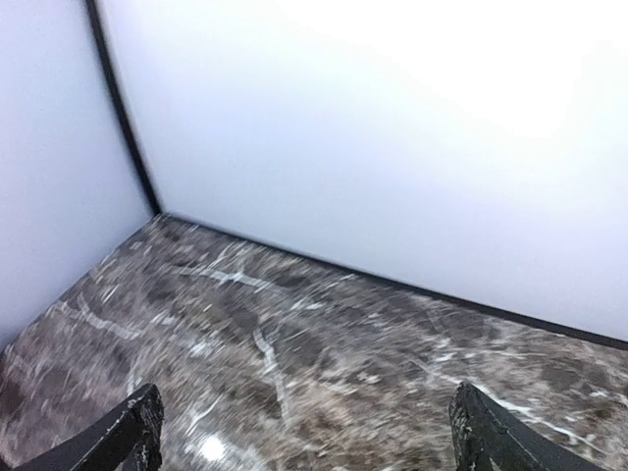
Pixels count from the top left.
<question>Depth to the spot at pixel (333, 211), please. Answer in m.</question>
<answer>0.565 m</answer>
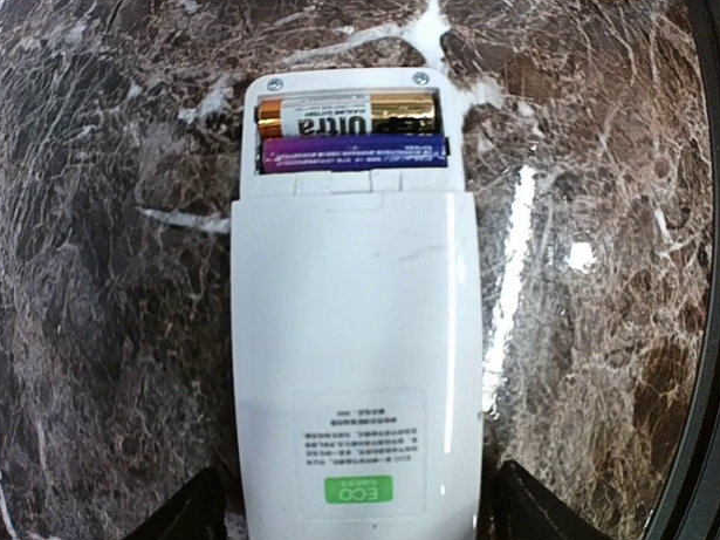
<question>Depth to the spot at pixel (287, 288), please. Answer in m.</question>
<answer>0.083 m</answer>
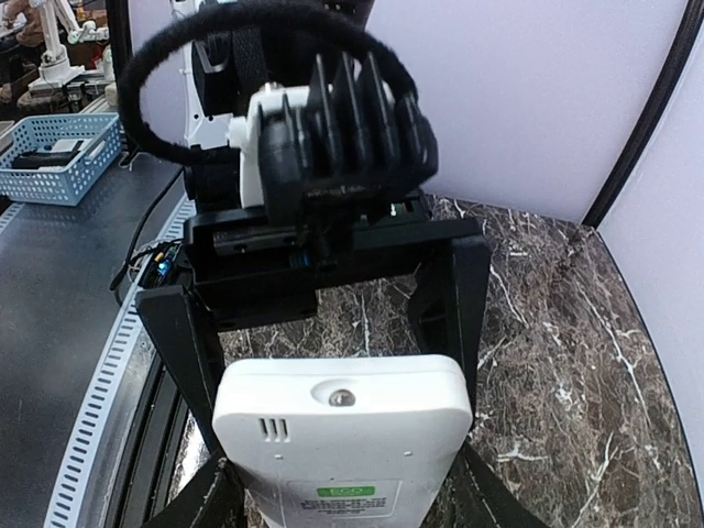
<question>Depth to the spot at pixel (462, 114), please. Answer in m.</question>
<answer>0.618 m</answer>
